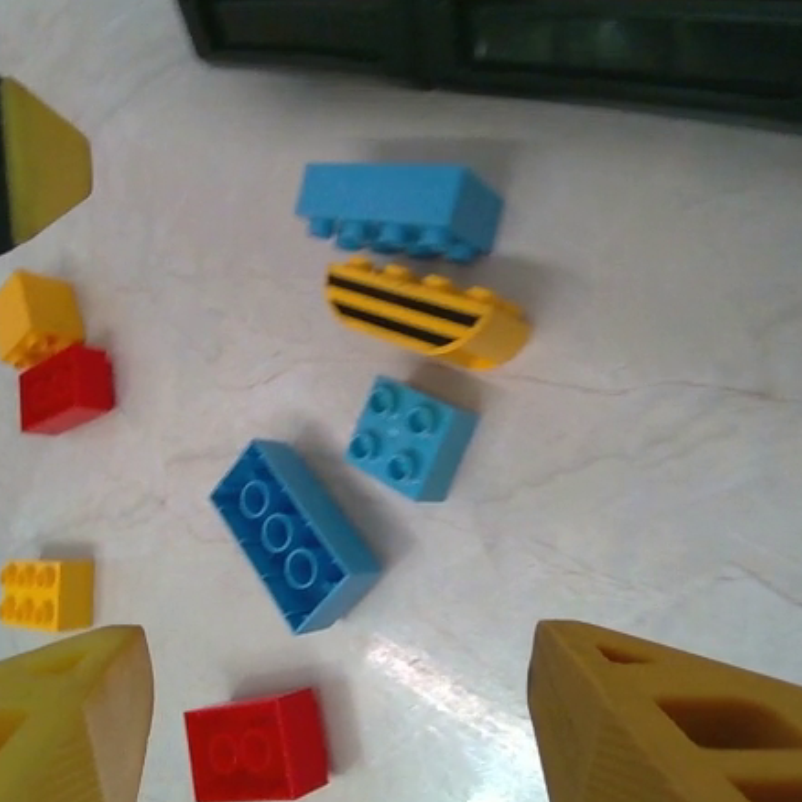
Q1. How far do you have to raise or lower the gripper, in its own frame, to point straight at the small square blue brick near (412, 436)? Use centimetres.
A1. You'd move 3.9 centimetres down.

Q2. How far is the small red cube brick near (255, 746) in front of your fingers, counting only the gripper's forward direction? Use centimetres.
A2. About 10.0 centimetres.

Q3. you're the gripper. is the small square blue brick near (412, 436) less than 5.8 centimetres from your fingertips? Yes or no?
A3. No.

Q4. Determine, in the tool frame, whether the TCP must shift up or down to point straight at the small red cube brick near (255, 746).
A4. Go down.

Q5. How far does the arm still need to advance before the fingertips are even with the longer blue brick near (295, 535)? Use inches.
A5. Roughly 5.2 inches ahead of the tips.

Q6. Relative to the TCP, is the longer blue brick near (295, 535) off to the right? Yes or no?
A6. No.

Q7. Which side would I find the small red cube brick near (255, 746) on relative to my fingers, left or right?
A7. From what I can see, left.

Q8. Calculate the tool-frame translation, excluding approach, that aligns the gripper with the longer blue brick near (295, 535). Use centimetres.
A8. It's 1.3 centimetres left and 8.1 centimetres down in the gripper's frame.

